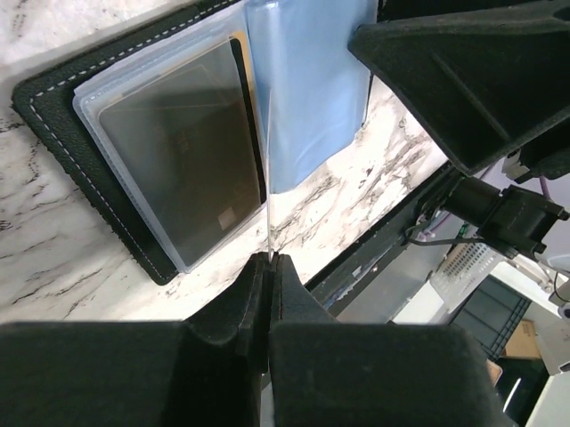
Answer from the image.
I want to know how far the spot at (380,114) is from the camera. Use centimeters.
approx. 24.4 centimeters

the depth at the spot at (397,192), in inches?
approx. 14.5 inches

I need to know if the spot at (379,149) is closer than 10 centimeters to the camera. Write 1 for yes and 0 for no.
0

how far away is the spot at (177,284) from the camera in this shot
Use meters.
approx. 0.182 meters

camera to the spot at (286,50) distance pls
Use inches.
approx. 5.3 inches

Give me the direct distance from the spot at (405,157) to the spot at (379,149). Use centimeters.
approx. 6.5 centimeters

